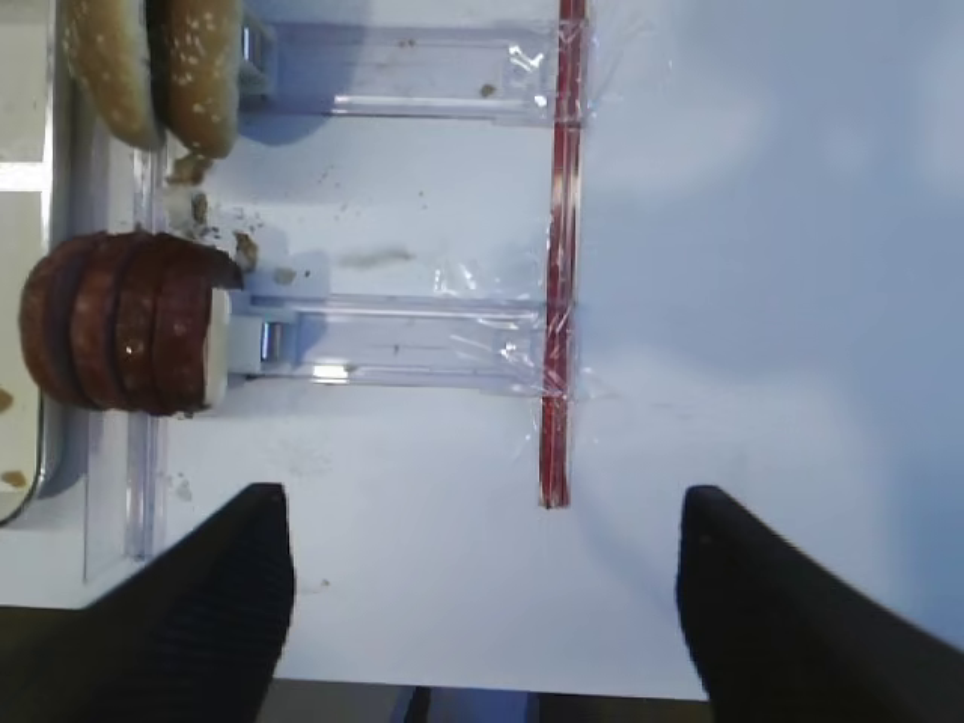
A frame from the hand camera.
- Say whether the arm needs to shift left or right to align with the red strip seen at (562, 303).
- Right, I think.
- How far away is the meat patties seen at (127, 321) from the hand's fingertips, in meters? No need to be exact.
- About 0.17 meters.
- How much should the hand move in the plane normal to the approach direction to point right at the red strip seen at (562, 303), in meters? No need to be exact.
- It's 0.03 meters right and 0.02 meters down.
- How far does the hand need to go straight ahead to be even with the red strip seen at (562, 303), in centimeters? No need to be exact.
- About 18 centimeters along the axis.
